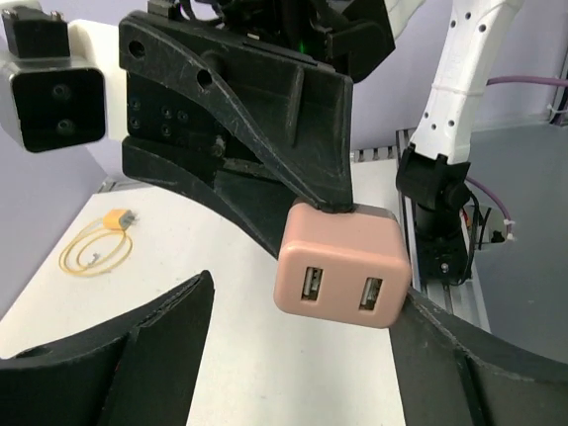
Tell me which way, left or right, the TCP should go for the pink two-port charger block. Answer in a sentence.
Relative to the gripper, the pink two-port charger block is on the right.
